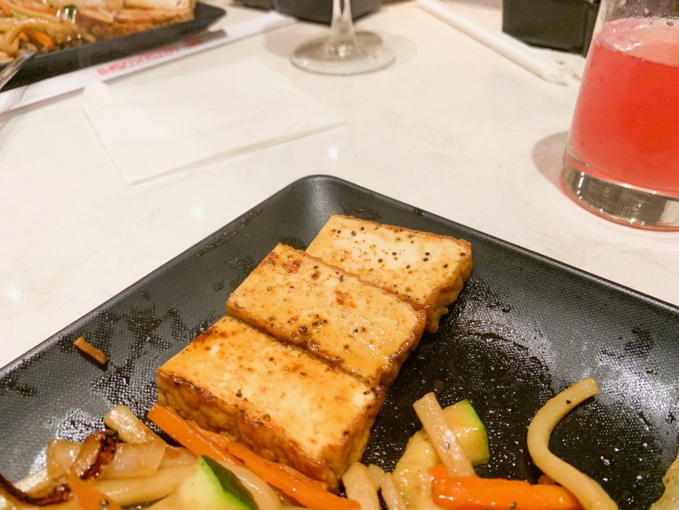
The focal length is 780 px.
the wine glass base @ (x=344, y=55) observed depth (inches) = 20.1
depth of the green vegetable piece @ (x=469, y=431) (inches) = 9.3
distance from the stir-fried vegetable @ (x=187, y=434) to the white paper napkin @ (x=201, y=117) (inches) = 8.8
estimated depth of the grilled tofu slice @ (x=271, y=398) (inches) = 9.4
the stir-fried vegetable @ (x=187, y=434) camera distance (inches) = 9.4
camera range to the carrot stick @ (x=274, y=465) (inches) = 9.2
